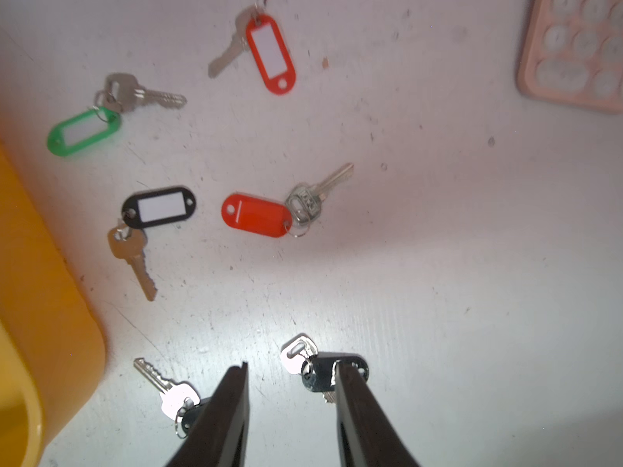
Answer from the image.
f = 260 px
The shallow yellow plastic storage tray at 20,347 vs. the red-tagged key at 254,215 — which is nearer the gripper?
The red-tagged key is nearer.
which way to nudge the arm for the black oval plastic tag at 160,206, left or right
Should be left.
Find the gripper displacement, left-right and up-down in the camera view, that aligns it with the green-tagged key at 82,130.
Translate 14.6 cm left and 6.7 cm up.
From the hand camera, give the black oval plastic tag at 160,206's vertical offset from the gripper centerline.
2.2 cm up relative to the gripper axis.
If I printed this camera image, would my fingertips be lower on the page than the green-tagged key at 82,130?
Yes.
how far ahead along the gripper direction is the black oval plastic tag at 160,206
10.5 cm forward.
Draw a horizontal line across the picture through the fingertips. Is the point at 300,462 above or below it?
In the picture, the point at 300,462 is below the fingertips.
